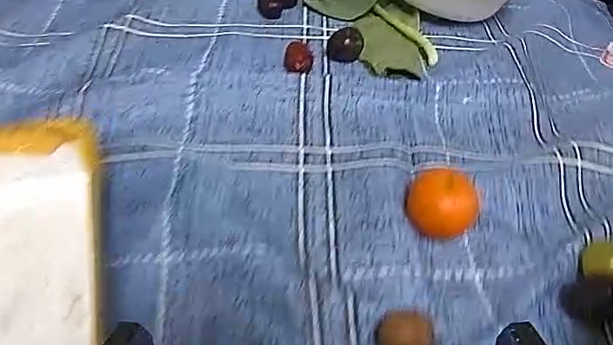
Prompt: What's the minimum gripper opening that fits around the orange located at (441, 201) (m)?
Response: Close to 0.037 m.

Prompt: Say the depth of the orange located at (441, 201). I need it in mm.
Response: I'd say 253 mm.

